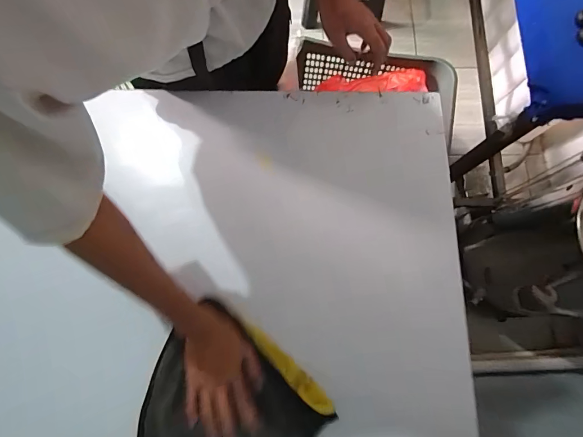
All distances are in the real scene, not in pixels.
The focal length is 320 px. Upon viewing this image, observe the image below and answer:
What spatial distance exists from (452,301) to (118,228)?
19.06 inches

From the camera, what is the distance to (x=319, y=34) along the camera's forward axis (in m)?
1.008

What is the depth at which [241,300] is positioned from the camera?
1.585 ft

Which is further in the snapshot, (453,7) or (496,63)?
(453,7)

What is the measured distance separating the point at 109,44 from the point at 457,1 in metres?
1.730

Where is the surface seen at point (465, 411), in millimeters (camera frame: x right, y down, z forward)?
(247, 277, 450)

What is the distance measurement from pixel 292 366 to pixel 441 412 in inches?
8.91

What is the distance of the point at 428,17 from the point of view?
153.4 centimetres

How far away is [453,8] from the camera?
150.1 centimetres

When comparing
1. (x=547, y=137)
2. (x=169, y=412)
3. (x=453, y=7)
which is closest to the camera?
(x=169, y=412)

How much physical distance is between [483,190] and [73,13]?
1.296 meters

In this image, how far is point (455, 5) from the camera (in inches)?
59.21

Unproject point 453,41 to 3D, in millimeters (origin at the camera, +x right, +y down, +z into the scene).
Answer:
(712, -773, 1499)

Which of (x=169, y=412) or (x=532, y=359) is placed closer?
(x=169, y=412)

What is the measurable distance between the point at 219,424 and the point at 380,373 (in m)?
0.255

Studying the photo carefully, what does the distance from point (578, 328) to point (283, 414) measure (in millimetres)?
1314

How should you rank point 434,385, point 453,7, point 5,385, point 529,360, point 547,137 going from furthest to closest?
point 453,7, point 547,137, point 529,360, point 5,385, point 434,385

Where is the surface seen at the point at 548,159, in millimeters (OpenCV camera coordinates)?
(1002, -221, 1305)

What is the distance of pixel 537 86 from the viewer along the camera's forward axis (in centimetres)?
57.2

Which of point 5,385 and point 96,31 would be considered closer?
point 96,31

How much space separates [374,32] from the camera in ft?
1.700

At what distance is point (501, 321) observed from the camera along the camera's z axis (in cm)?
119.1

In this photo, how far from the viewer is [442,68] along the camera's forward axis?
1.045m
